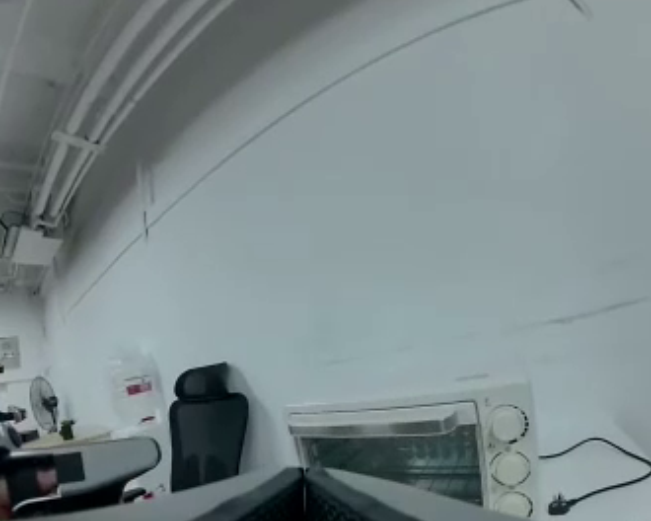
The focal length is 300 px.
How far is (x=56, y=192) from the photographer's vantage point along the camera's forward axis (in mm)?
2109

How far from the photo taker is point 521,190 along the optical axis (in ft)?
2.61

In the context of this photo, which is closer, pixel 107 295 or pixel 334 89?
pixel 334 89

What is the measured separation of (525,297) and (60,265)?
16.274 ft

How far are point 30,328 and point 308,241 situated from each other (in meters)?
5.83

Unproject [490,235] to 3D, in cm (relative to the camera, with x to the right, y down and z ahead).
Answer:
(47.6, -8.4, 82.4)

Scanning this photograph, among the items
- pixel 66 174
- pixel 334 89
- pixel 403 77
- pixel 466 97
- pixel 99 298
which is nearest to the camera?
pixel 466 97

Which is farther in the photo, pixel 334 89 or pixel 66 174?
pixel 66 174

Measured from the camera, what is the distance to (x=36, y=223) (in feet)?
7.55

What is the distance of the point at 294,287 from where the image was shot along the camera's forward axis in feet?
3.77

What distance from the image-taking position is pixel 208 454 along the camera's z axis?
1057 mm

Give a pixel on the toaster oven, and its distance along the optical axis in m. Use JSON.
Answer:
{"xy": [419, 450], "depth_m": 0.566}

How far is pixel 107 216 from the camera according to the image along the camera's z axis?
93.41 inches

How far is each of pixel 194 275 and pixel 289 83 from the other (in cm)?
106.7

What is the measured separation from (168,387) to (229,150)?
4.591ft

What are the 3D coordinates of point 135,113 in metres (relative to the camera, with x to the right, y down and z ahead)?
(-1.666, -1.401, 2.351)

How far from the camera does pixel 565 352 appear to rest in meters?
0.66

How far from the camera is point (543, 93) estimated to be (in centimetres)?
78.8
